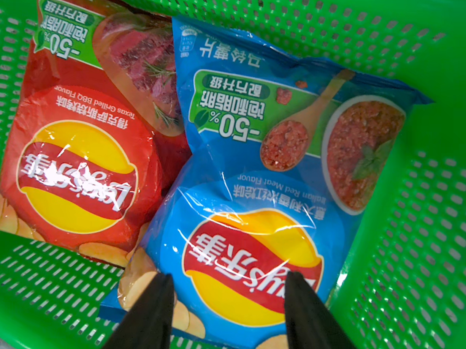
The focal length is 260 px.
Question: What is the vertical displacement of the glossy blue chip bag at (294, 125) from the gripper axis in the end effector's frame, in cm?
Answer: 3.0 cm up

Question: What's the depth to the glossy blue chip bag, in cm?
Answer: ~14.3 cm

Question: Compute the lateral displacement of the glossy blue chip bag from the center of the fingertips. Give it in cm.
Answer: 3.5 cm right

